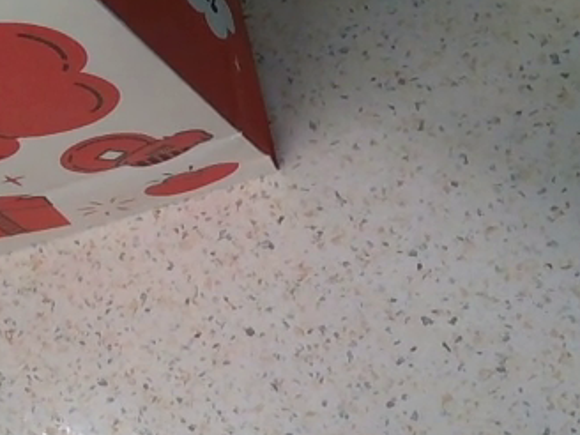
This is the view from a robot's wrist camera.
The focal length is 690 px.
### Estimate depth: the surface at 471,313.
About 26.6 cm.

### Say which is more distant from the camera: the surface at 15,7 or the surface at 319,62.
The surface at 319,62.

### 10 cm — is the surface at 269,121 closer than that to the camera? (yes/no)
No.

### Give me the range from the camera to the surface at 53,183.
About 24.8 cm.

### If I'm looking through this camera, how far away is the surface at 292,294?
About 28.4 cm.

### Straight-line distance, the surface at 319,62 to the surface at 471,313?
About 12.3 cm.

